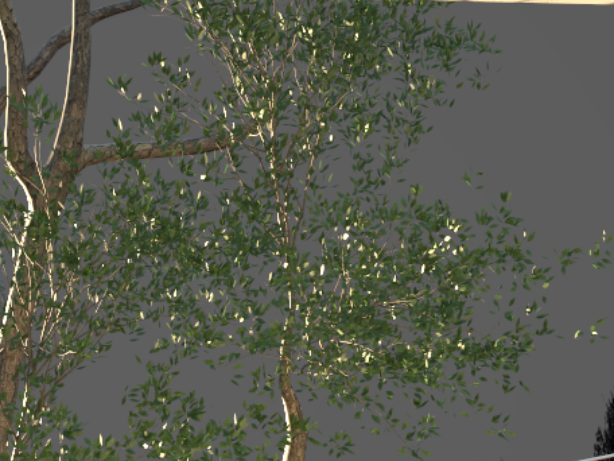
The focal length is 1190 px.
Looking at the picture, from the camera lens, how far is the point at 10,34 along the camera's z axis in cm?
1100

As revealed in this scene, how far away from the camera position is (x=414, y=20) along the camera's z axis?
900 cm

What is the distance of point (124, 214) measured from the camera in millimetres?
8000

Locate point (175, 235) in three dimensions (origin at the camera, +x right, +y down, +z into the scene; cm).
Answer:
(-86, 4, 782)

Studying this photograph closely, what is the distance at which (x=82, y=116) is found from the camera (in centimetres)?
1165

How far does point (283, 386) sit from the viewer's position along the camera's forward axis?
30.4 ft

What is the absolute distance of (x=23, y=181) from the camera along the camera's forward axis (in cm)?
1155

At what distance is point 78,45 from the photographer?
1159 cm

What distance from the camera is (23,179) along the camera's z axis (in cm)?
1153

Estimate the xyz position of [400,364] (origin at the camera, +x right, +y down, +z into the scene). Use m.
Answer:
(0.57, 0.82, 7.24)

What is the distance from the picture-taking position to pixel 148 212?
7578 mm
